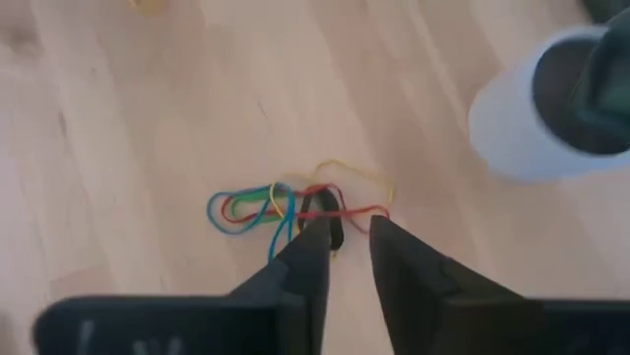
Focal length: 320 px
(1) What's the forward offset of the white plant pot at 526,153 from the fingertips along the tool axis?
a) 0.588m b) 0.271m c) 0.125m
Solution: c
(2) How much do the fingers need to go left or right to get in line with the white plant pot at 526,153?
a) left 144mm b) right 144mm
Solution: b
